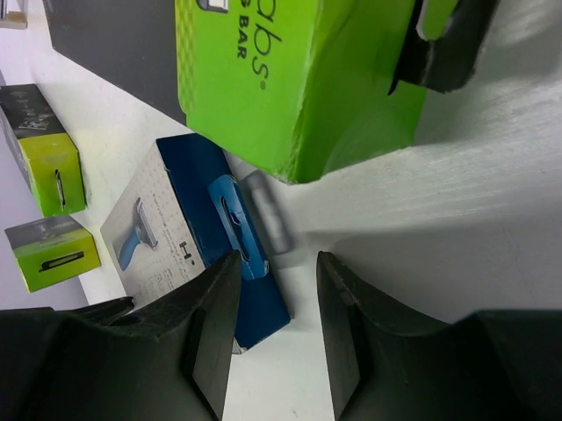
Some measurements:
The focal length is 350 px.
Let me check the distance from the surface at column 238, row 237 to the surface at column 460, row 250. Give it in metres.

0.095 m

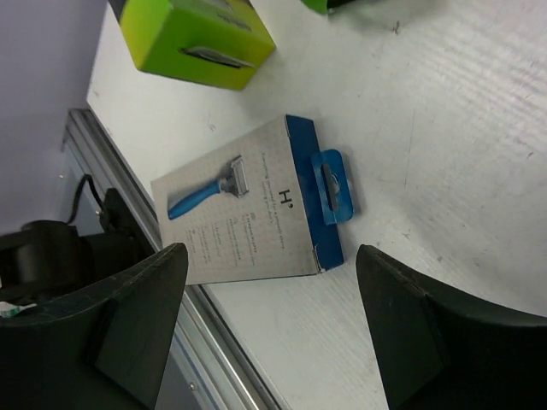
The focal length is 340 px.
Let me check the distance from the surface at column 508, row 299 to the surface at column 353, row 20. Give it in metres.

0.199 m

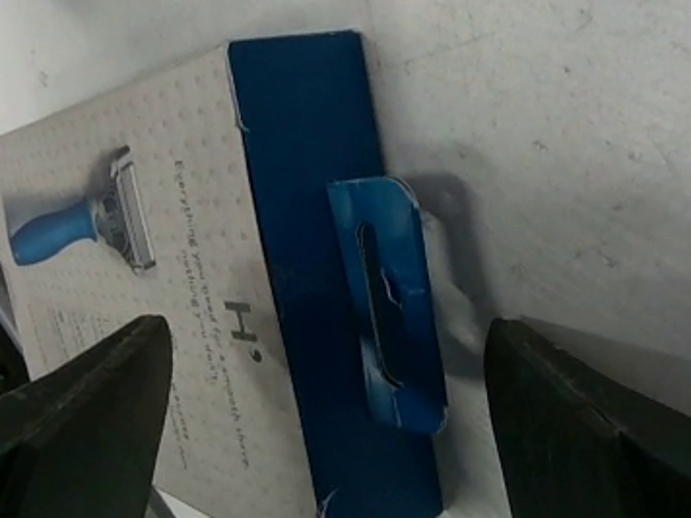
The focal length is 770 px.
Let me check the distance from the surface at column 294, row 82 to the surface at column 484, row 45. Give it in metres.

0.038 m

